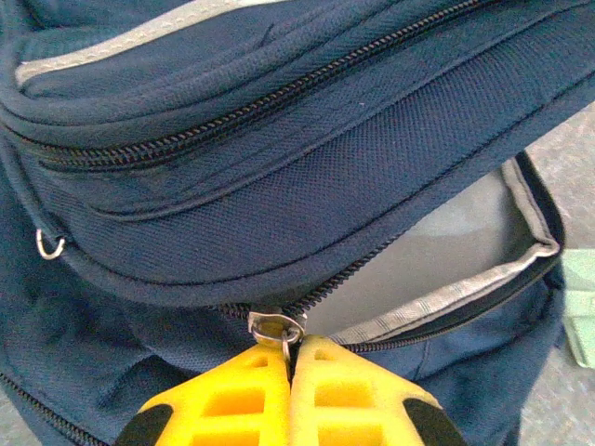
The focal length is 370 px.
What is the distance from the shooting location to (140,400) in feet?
0.473

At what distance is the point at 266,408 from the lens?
0.205 feet

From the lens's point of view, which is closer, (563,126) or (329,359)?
(329,359)

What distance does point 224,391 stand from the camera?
7.1 centimetres

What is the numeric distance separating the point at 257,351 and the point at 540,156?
441 mm

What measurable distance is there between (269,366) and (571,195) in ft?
1.471

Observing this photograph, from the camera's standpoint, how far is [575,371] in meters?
0.309

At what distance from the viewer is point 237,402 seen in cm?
7.3

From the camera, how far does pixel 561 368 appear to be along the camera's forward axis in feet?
1.004

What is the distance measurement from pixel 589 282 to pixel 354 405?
397mm

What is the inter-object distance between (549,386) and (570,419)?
27 mm

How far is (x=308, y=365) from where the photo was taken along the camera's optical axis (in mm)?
75

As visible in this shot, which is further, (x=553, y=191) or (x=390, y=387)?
(x=553, y=191)

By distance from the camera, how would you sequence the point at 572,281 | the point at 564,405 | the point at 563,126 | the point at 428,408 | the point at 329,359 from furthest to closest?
the point at 563,126 > the point at 572,281 > the point at 564,405 > the point at 329,359 > the point at 428,408

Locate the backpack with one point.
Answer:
[279, 187]

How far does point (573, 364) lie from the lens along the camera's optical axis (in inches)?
12.27

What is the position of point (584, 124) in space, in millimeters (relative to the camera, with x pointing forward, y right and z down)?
(454, 365, -124)

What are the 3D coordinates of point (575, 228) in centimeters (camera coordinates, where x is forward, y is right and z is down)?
(37.8, 29.5, 0.4)
